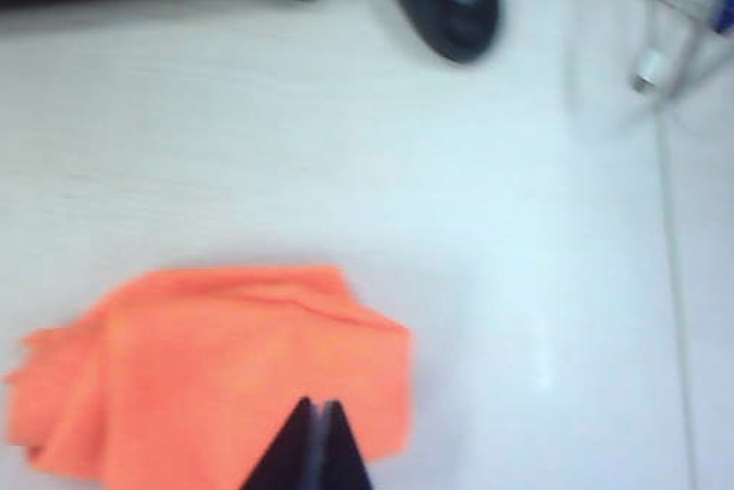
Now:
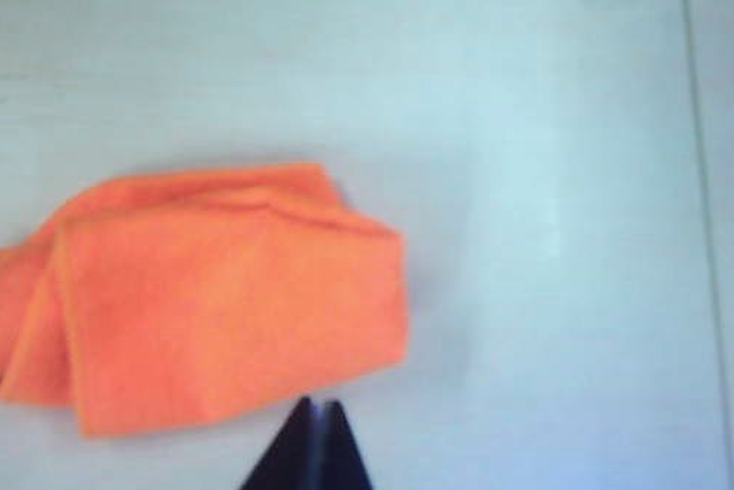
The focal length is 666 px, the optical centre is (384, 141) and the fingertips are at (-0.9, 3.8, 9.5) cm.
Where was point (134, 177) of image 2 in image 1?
[175, 271]
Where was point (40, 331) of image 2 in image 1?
[84, 405]
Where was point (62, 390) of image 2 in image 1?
[97, 462]
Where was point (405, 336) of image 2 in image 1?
[409, 424]
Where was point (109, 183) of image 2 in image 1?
[152, 275]
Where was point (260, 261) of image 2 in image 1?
[285, 349]
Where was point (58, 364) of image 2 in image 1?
[96, 436]
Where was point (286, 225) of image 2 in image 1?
[309, 319]
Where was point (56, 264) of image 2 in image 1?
[104, 343]
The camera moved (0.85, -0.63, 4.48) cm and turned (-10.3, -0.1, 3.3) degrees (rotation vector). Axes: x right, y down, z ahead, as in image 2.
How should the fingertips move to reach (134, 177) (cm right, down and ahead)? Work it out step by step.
Match in image 1: (175, 271)
Lens distortion: small
Corrected for the turn = (175, 271) rotated by (10.3, 0.1, -3.3) degrees = (185, 161)
Disparity in x = 185 − 134 = 51 px
Pixels from centre = 185 − 384 = -199 px
Depth = (focal length × move right − pixels from centre × move ahead) ÷ disparity = (666 × 0.85 − (-199) × 4.48) ÷ 51 = (566.1 − (-891.52)) ÷ 51 = 1457.62 ÷ 51 = 28.6 cm
Right of the camera = (x − centre x) × depth ÷ focal length = (134 − 384) × 28.6 ÷ 666 = -10.7 cm
Down from the camera = (y − centre y) × depth ÷ focal length = (177 − 141) × 28.6 ÷ 666 = 1.5 cm
Offset = (right, down, depth) − fingertips = (-10.7, 1.5, 28.6) − (-0.9, 3.8, 9.5) = (-9.8, -2.3, 19.1) cm
Between the fingers? no
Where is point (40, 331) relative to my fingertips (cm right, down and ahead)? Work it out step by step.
Match in image 1: (84, 405)
Lens distortion: small
Corrected for the turn = (84, 405) rotated by (10.3, 0.1, -3.3) degrees = (113, 290)
Disparity in x = 113 − 40 = 73 px
Pixels from centre = 113 − 384 = -271 px
Depth = (focal length × move right − pixels from centre × move ahead) ÷ disparity = (666 × 0.85 − (-271) × 4.48) ÷ 73 = (566.1 − (-1214.08)) ÷ 73 = 1780.18 ÷ 73 = 24.4 cm
Right of the camera = (x − centre x) × depth ÷ focal length = (40 − 384) × 24.4 ÷ 666 = -12.6 cm
Down from the camera = (y − centre y) × depth ÷ focal length = (331 − 141) × 24.4 ÷ 666 = 7.0 cm
Offset = (right, down, depth) − fingertips = (-12.6, 7.0, 24.4) − (-0.9, 3.8, 9.5) = (-11.7, 3.2, 14.9) cm
Between the fingers? no
